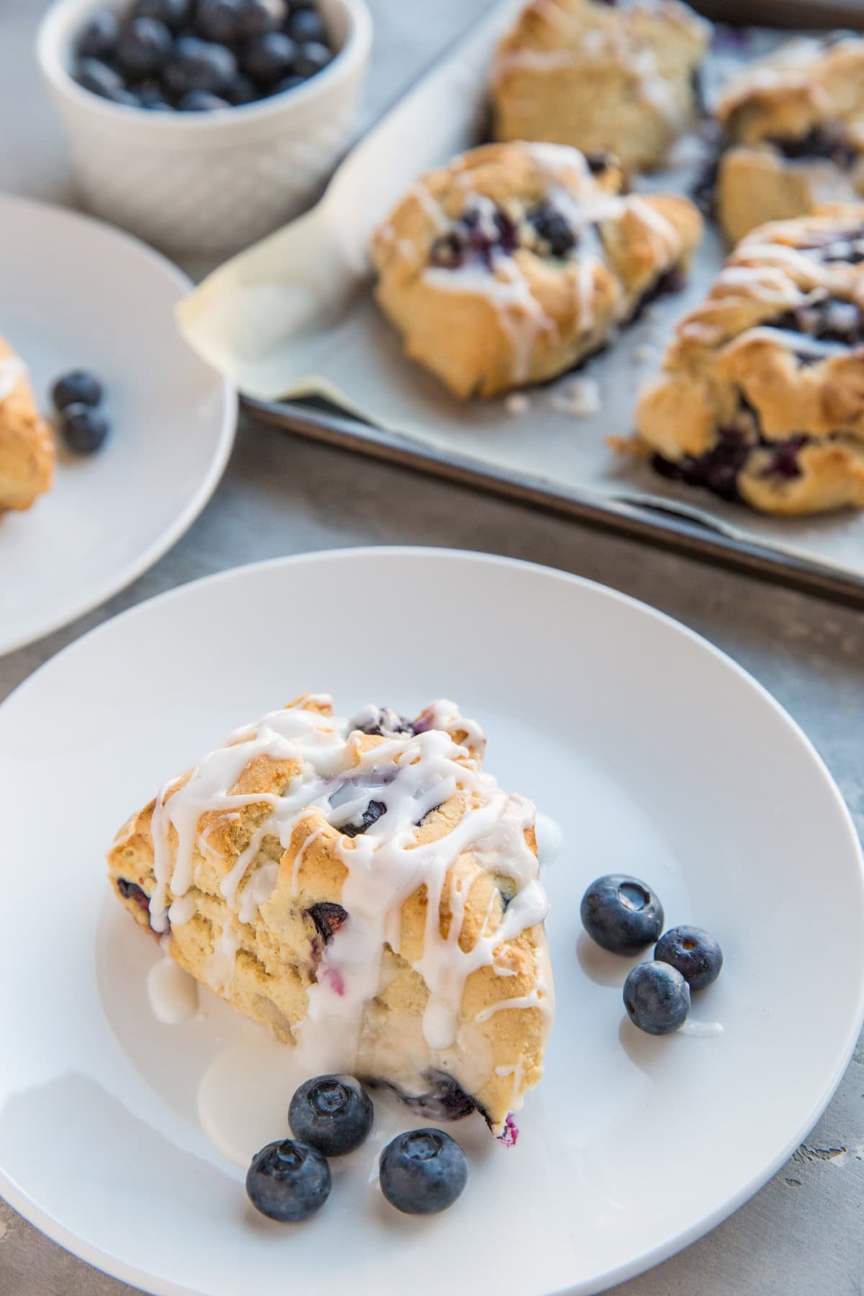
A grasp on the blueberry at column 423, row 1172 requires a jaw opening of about 1.6cm.
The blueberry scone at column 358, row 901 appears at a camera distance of 35.9cm.
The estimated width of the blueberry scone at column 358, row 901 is 8.6cm.
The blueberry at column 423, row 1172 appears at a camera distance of 34.7cm.
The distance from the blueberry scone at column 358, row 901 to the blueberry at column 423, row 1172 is 5.0cm.
